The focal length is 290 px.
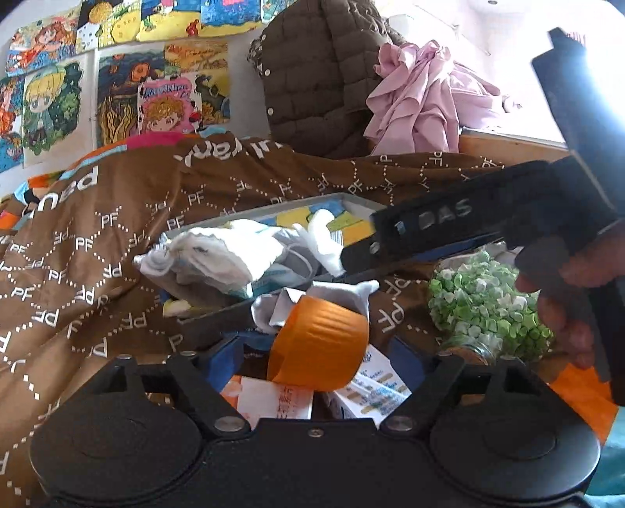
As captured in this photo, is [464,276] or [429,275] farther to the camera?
[429,275]

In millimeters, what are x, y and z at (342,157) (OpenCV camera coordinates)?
(73, -314, 772)

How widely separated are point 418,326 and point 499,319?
0.280ft

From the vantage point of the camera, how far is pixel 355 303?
0.22 meters

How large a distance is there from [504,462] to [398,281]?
302mm

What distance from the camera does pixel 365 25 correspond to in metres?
0.62

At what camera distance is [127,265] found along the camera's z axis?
14.99 inches

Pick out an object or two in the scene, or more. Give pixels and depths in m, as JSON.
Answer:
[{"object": "brown jacket", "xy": [320, 78], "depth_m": 0.730}, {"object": "orange ribbed cap", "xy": [320, 348], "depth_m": 0.149}, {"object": "white box", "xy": [371, 387], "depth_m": 0.186}, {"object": "orange-white box", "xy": [274, 399], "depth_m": 0.158}]

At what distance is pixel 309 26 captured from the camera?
66.5 cm

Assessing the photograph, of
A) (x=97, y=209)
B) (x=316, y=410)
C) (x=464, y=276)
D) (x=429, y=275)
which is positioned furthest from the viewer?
(x=97, y=209)

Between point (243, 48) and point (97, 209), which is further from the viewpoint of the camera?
point (243, 48)

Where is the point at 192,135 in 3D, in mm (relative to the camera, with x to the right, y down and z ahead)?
(-314, -342, 640)

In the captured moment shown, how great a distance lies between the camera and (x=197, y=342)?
25.1 cm

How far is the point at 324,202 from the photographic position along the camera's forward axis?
22.40 inches

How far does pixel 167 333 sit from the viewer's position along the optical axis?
27.6cm

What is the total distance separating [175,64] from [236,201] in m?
0.79

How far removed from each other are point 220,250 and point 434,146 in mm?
499

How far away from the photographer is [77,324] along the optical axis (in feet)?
0.73
